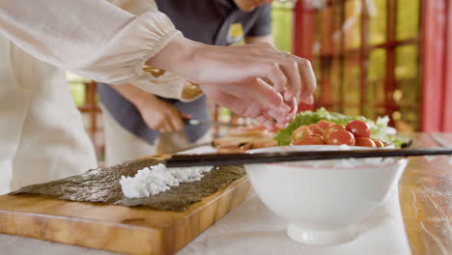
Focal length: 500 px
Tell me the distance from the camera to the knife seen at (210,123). 1.01 meters.
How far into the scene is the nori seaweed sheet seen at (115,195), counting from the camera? 0.47 meters.
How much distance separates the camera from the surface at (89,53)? 0.48 meters.
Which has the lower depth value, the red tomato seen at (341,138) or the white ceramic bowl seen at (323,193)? The white ceramic bowl.
